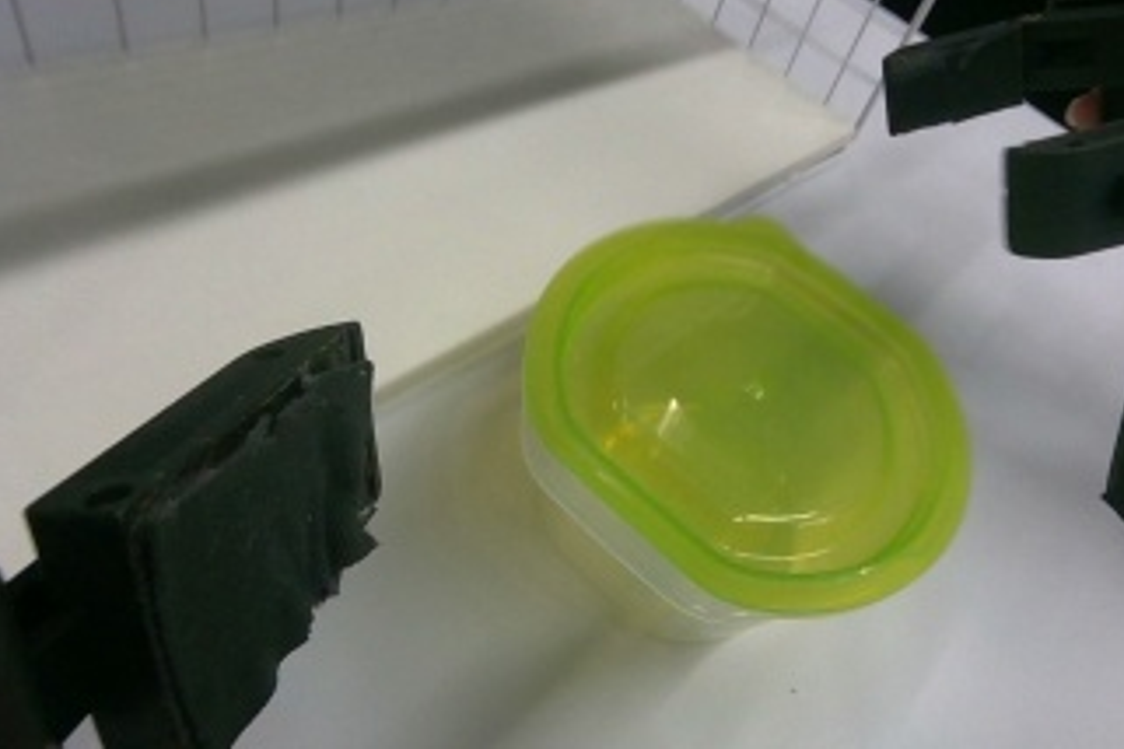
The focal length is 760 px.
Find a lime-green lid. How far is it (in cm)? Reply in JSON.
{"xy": [740, 404], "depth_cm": 17.9}
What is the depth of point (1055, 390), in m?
0.311
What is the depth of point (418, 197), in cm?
24.4
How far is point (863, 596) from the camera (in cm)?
14.7
